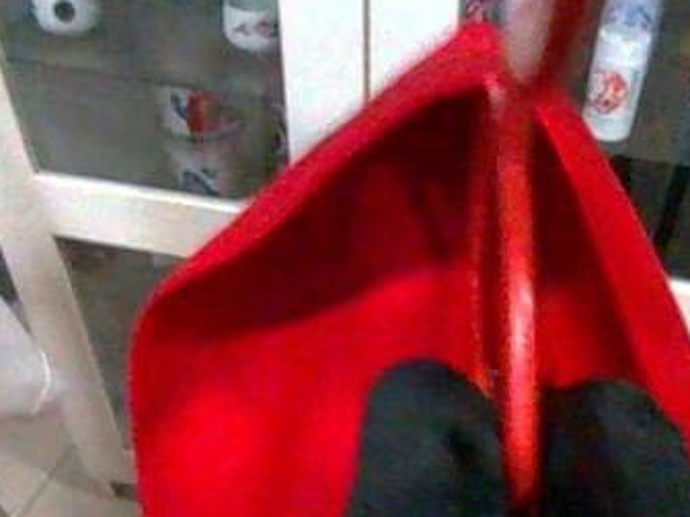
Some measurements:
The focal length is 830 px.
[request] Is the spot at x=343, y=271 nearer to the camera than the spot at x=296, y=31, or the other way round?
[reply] spot at x=343, y=271
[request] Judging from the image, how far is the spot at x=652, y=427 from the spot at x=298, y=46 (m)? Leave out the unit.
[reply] 0.538
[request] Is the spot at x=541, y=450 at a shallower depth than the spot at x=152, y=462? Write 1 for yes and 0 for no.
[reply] 1
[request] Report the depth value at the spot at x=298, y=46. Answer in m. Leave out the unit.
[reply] 0.584
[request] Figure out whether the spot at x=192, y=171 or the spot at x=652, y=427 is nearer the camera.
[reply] spot at x=652, y=427
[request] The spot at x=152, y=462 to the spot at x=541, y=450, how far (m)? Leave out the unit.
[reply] 0.084
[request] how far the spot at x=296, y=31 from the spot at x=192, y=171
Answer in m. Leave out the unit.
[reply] 0.179
